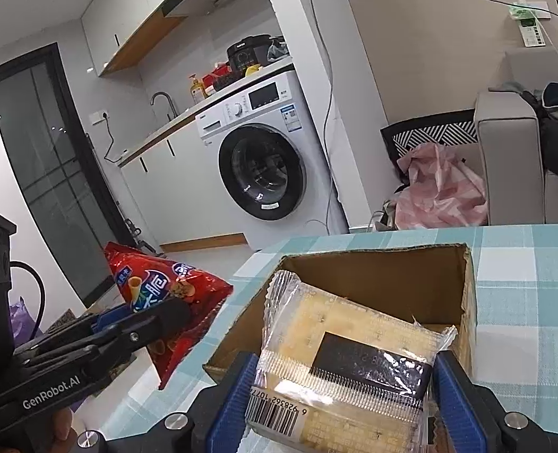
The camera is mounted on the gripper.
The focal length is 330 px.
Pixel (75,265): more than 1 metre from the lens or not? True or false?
True.

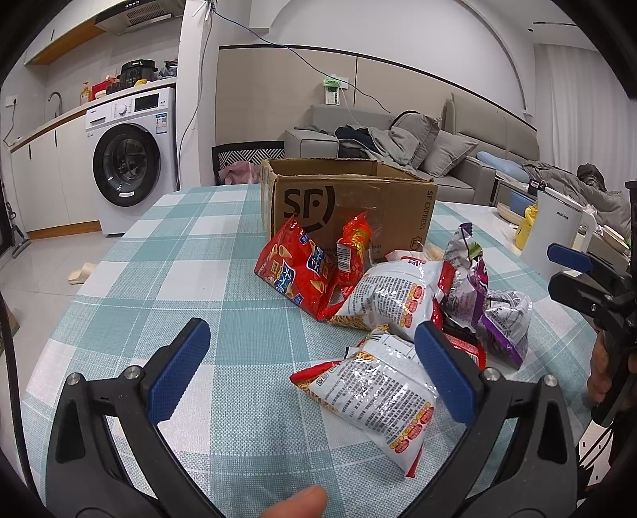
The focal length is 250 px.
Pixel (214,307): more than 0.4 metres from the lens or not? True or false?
False.

